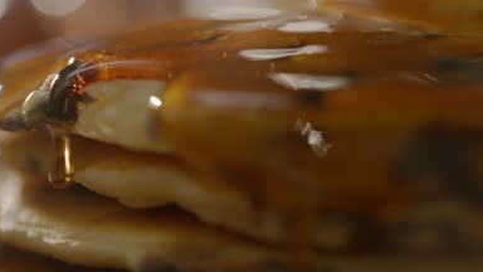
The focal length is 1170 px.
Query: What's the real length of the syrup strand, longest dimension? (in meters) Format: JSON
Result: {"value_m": 0.010}
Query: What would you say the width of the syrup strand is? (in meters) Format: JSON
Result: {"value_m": 0.003}
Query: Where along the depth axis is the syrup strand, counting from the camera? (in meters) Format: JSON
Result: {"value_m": 0.217}
